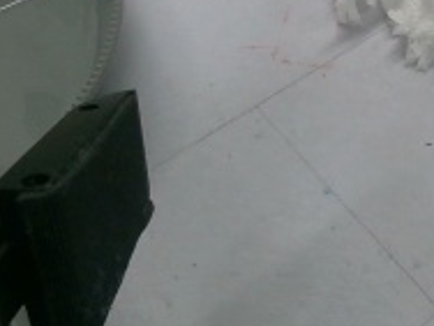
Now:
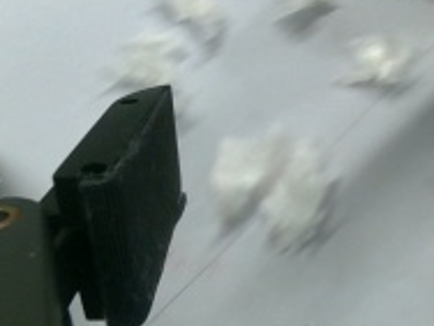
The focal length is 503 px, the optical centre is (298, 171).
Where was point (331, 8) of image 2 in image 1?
out of view
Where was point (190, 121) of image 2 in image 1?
out of view
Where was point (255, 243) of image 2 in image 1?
[375, 54]
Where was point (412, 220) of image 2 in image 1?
out of view
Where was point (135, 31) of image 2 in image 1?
out of view
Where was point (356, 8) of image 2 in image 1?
out of view
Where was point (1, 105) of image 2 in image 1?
out of view
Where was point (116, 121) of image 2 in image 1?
on the gripper
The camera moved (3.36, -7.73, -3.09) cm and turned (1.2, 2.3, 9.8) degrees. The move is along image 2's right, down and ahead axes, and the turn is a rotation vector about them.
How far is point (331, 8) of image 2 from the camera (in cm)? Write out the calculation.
In image 1: out of view, so can't triangulate
Estimated depth ≈ 29.8 cm
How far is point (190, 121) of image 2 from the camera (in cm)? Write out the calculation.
In image 1: out of view, so can't triangulate
Estimated depth ≈ 26.4 cm
